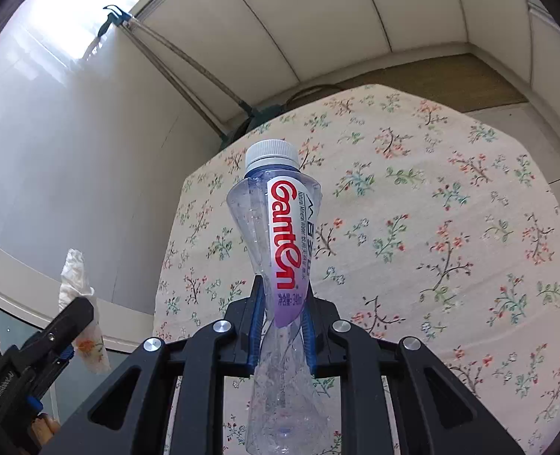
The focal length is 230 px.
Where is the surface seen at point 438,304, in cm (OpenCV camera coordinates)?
(14.0, 6.9, 15.9)

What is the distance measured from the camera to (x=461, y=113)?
228mm

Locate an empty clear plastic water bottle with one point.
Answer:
(283, 241)

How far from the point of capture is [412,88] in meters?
0.61

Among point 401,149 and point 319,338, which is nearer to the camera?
point 319,338

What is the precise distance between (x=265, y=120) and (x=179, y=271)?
1.894 ft

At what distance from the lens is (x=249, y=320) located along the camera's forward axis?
83 mm

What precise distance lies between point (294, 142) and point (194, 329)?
31.1 cm

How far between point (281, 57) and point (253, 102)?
24.3 centimetres

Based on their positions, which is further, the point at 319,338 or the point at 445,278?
the point at 445,278

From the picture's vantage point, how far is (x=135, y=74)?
1.734ft

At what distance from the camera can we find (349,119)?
0.992 ft

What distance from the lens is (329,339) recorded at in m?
0.07

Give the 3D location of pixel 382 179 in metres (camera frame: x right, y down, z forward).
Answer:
(0.117, -0.054, 0.239)

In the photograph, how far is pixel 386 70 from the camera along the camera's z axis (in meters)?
0.71

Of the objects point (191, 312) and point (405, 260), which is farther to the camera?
point (191, 312)

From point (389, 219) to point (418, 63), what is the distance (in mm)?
921

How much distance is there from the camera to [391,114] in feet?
0.89
